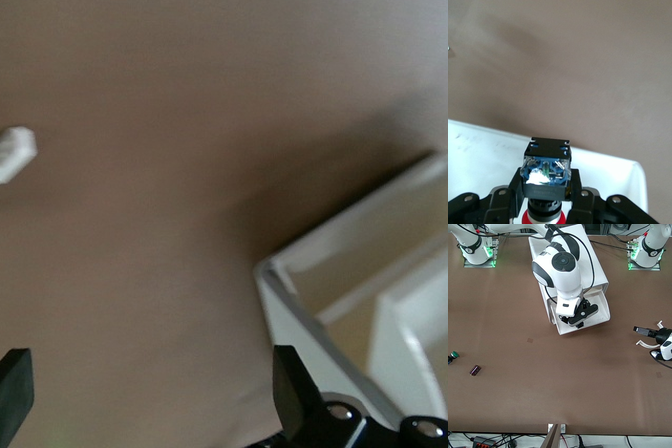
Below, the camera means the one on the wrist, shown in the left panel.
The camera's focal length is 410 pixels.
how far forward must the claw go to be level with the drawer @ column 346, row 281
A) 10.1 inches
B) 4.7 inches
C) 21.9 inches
A)
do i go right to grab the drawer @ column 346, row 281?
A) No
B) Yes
B)
